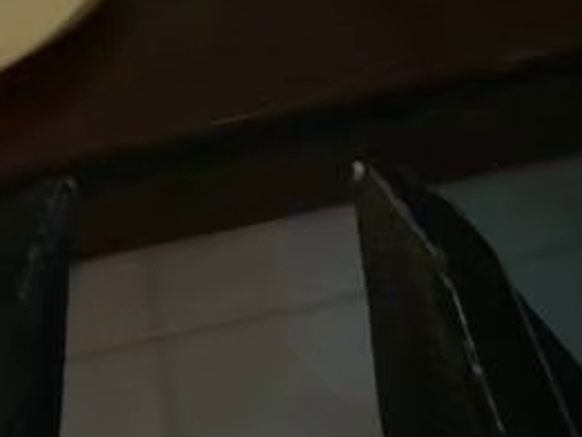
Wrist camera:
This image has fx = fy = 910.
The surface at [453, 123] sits 0.339 metres from the camera.
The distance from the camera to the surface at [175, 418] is 1.040 metres.
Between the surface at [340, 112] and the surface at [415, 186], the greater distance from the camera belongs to the surface at [340, 112].
